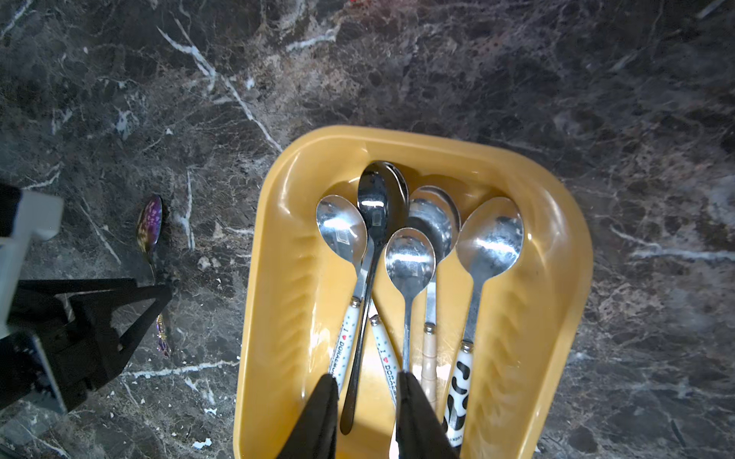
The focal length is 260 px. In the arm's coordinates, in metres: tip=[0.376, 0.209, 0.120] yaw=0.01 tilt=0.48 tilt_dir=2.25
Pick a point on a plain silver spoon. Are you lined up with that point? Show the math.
Plain silver spoon: at (488, 247)
Spot straight below the gripper: (406, 298)
Error right in the picture ≈ 0.051 m
Error up in the picture ≈ 0.038 m
Picture right, in the arm's axes = (cos(yaw), sin(yaw)) = (cos(0.01), sin(0.01)) = (1.000, 0.010)
Picture up, in the arm's axes = (-sin(yaw), cos(yaw)) = (-0.010, 1.000)
Move = error right × picture right + error up × picture up = 0.051 × (1.000, 0.010) + 0.038 × (-0.010, 1.000) = (0.051, 0.039) m
Goal = tip + move = (0.376, 0.209) + (0.051, 0.039) = (0.427, 0.248) m
Length of the move = √(0.051² + 0.039²) = 0.064 m
Lined up (within 0.02 m)? 0.064 ≥ 0.02, so no
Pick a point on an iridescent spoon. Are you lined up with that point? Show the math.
Iridescent spoon: at (151, 215)
Spot straight below the gripper: (406, 298)
Error right in the picture ≈ -0.250 m
Error up in the picture ≈ 0.053 m
Picture right, in the arm's axes = (cos(yaw), sin(yaw)) = (cos(0.01), sin(0.01)) = (1.000, 0.010)
Picture up, in the arm's axes = (-sin(yaw), cos(yaw)) = (-0.010, 1.000)
Move = error right × picture right + error up × picture up = -0.250 × (1.000, 0.010) + 0.053 × (-0.010, 1.000) = (-0.251, 0.050) m
Goal = tip + move = (0.376, 0.209) + (-0.251, 0.050) = (0.125, 0.259) m
Length of the move = √((-0.251)² + 0.050²) = 0.256 m
Lined up (within 0.02 m)? 0.256 ≥ 0.02, so no
